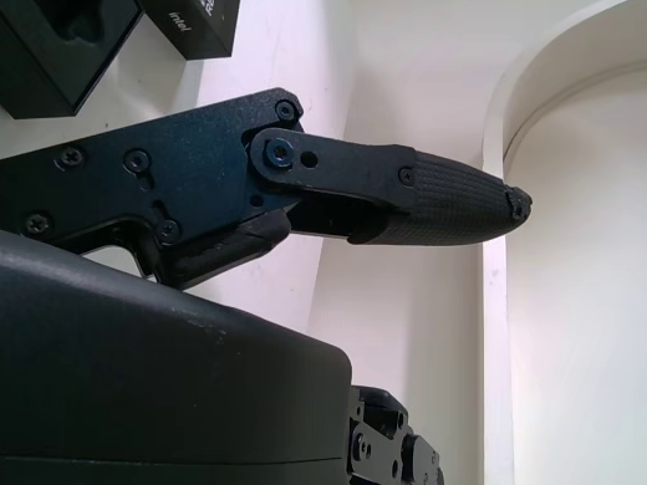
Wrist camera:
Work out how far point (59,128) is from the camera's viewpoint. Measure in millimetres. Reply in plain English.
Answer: Point (59,128) has a depth from the camera of 263 mm.
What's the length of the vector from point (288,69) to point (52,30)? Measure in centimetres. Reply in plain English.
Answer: Taking depth into account, point (288,69) and point (52,30) are 42.8 cm apart.
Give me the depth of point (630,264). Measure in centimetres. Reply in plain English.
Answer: From the lens, point (630,264) is about 71.8 cm away.
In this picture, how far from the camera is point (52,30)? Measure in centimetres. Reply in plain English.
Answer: The camera is separated from point (52,30) by 20.4 cm.
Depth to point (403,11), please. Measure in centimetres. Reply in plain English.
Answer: Measured from the camera, point (403,11) is 129.6 cm away.
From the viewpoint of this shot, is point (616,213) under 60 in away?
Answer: yep
